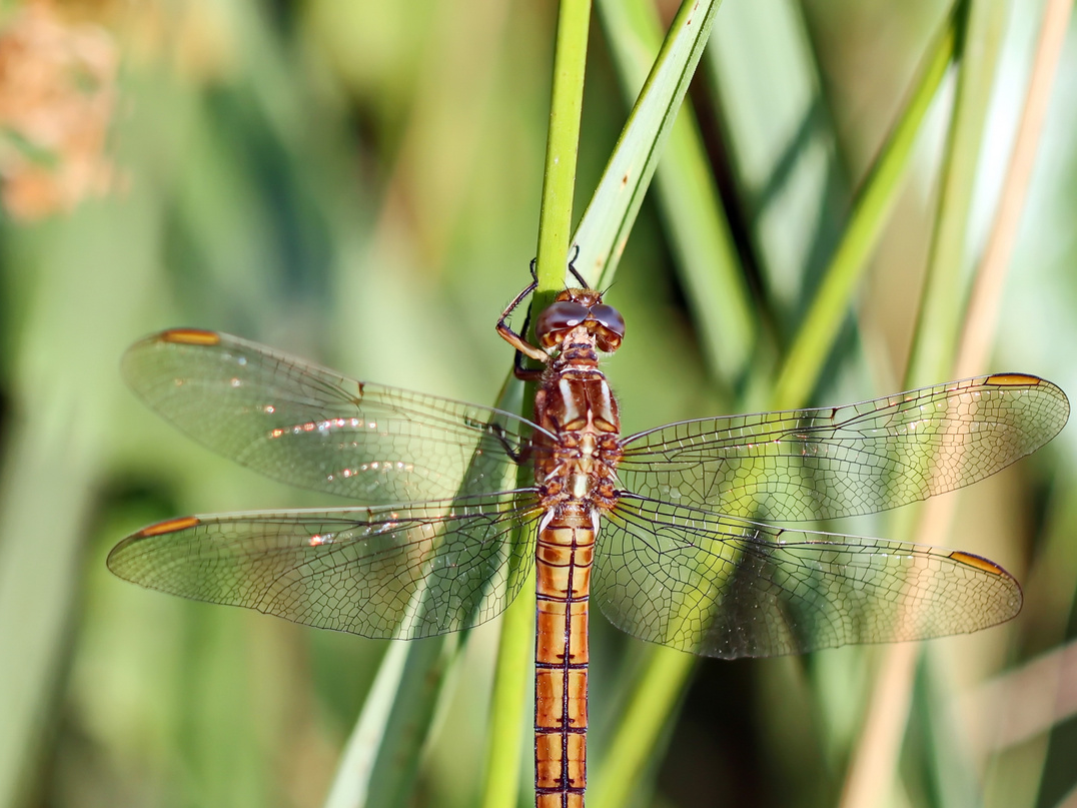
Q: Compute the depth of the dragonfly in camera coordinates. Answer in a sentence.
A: The camera's distance to the dragonfly comes out to 102 millimeters.
